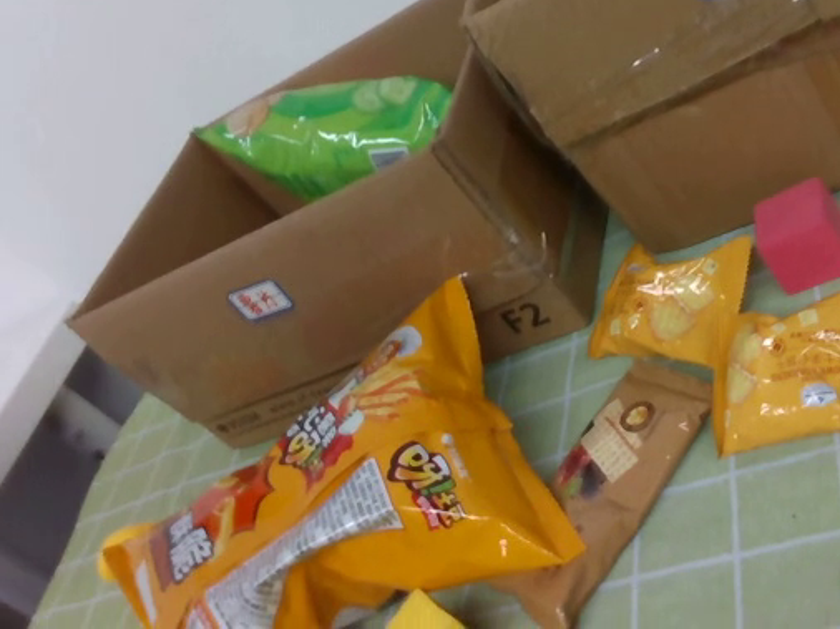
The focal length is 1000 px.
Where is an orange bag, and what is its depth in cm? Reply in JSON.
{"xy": [400, 487], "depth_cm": 45.3}
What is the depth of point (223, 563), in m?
0.48
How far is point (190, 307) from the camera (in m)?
0.60
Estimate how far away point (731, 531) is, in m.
0.44
